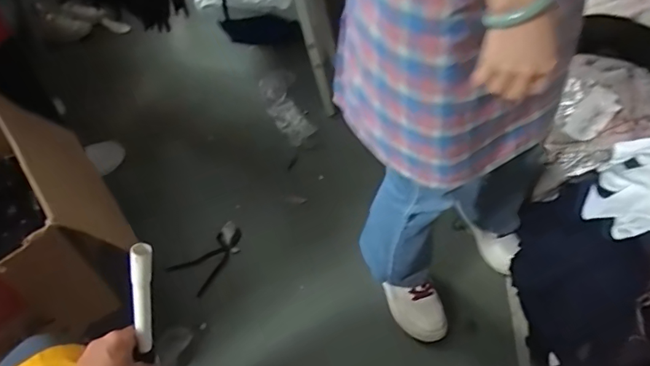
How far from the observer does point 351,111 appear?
0.711 meters

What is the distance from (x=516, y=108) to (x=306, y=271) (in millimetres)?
551

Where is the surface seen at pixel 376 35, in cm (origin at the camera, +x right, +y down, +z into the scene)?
(6.2, -17.9, 57.7)

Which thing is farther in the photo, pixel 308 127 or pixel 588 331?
pixel 308 127

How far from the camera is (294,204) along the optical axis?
115.0cm

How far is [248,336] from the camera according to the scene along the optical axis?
941mm

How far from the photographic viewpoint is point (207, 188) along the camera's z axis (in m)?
1.218

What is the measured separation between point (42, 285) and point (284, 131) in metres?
0.747

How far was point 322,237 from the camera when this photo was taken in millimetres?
1057

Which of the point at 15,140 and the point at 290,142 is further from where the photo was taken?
the point at 290,142

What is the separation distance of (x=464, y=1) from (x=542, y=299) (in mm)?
520

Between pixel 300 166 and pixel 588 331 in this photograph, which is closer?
pixel 588 331

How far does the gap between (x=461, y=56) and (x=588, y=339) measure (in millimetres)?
504

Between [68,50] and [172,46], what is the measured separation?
1.022 feet

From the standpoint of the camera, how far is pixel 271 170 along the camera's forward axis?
122.7 cm

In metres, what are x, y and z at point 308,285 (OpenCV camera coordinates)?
(-0.037, 0.223, 1.034)

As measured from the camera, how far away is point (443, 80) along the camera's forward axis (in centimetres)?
56.0

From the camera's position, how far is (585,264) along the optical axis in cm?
75.6

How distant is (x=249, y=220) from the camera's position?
44.99 inches

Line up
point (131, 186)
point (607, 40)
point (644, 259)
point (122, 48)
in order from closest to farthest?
point (644, 259) → point (607, 40) → point (131, 186) → point (122, 48)

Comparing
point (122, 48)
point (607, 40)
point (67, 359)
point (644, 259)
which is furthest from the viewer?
point (122, 48)

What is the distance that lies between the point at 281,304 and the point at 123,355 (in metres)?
0.533

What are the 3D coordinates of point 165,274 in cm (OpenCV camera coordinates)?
(-34.3, 19.6, 102.2)
